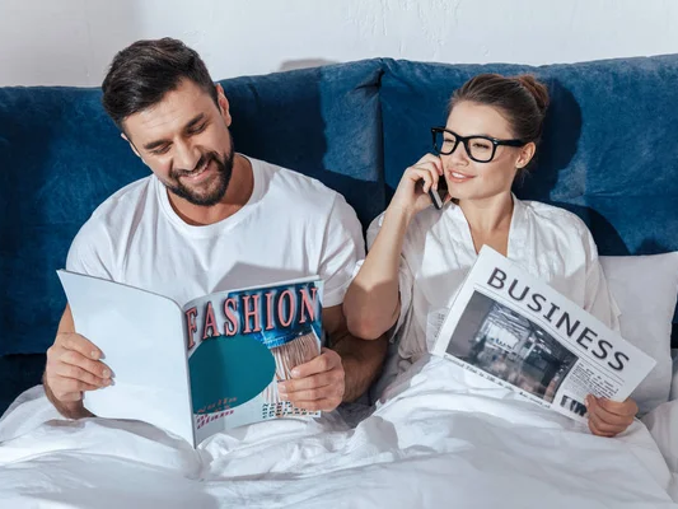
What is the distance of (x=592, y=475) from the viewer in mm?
1409

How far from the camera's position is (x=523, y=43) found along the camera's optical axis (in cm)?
210

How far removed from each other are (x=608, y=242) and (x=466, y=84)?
0.52 meters

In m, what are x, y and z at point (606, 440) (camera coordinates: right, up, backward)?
(0.49, -0.34, -1.48)

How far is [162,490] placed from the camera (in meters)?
1.40

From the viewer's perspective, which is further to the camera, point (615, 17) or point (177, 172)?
point (615, 17)

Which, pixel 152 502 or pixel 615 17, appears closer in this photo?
pixel 152 502

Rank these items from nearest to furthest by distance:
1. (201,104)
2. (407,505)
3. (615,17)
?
(407,505), (201,104), (615,17)

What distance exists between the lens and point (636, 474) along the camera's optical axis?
141cm

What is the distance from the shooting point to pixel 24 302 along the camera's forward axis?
5.79 feet

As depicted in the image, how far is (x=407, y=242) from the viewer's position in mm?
1691

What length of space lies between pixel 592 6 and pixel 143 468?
1542 millimetres

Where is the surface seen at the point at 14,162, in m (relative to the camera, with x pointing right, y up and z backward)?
(-0.68, 0.19, -1.71)

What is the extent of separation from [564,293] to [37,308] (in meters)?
1.12

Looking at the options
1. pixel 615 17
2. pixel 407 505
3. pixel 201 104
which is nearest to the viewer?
pixel 407 505

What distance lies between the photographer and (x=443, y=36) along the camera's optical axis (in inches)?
80.9

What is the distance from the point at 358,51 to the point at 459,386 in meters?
0.90

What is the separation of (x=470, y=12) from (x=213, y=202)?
874mm

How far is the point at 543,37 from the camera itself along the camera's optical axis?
2.09m

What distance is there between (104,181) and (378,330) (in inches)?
26.1

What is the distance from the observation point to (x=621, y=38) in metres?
2.12

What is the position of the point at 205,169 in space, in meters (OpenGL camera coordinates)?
(-0.26, 0.16, -1.57)
